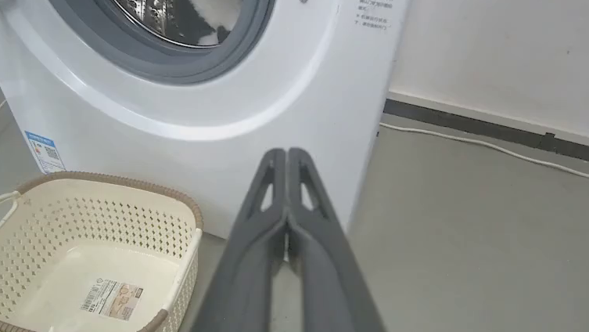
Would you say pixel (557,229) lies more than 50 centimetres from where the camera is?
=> Yes.
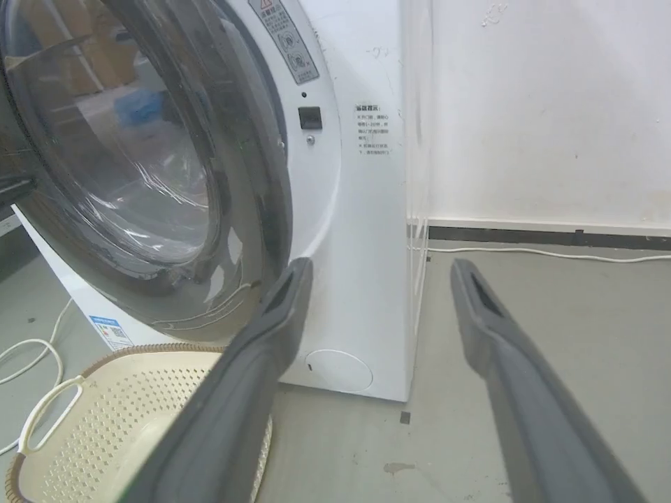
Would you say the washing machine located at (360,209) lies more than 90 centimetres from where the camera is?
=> No.
